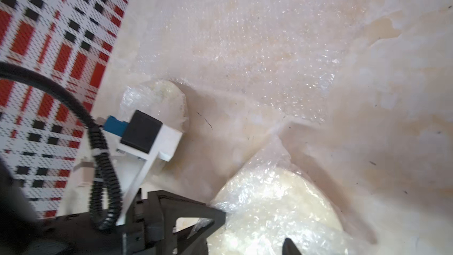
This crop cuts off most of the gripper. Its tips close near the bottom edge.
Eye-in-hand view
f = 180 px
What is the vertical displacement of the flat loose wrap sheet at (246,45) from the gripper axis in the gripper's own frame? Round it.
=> 10cm up
